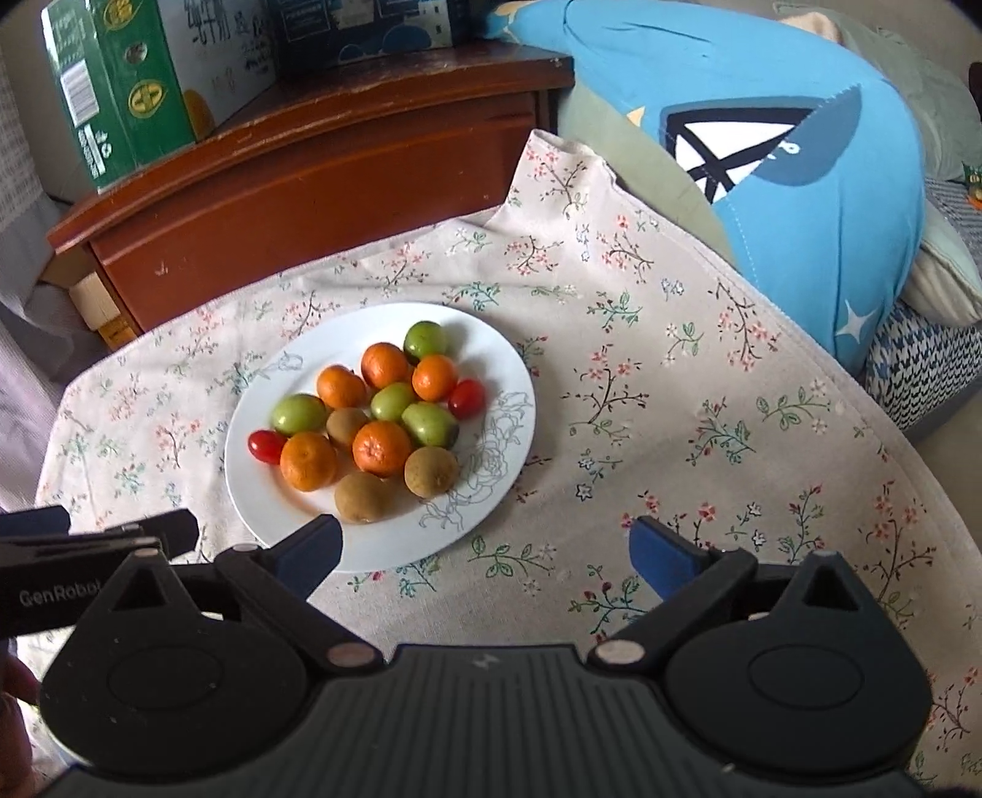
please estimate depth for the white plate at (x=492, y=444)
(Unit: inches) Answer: 10.3 inches from the camera.
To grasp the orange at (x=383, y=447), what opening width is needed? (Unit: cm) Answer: Best guess: 3.2 centimetres.
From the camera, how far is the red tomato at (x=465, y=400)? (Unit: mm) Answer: Approximately 274 millimetres.
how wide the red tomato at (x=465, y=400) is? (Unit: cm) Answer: 2.4 centimetres
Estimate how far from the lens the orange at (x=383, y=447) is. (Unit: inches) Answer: Roughly 9.6 inches.
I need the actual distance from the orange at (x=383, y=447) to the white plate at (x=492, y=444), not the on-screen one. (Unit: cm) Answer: roughly 6.2 centimetres
